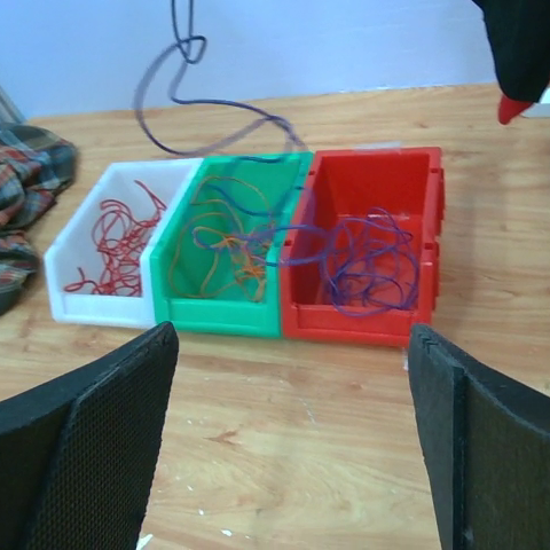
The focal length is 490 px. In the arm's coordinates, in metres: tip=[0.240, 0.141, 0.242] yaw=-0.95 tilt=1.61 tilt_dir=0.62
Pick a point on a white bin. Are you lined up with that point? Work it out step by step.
White bin: pixel (83, 308)
Where the gripper would land if lowered vertically: (384, 540)
Error right in the image ≈ -0.265 m
Error up in the image ≈ 0.204 m
Image right, in the arm's axes = (cos(yaw), sin(yaw)) = (cos(-0.95), sin(-0.95)) = (0.582, -0.813)
Image up, in the arm's axes = (-sin(yaw), cos(yaw)) = (0.813, 0.582)
Move = error right × image right + error up × image up = -0.265 × (0.582, -0.813) + 0.204 × (0.813, 0.582) = (0.012, 0.334) m
Goal = tip + move = (0.240, 0.141) + (0.012, 0.334) = (0.252, 0.475) m
Distance to move = √(0.012² + 0.334²) = 0.334 m
Lined up (within 0.02 m)? 0.334 ≥ 0.02, so no
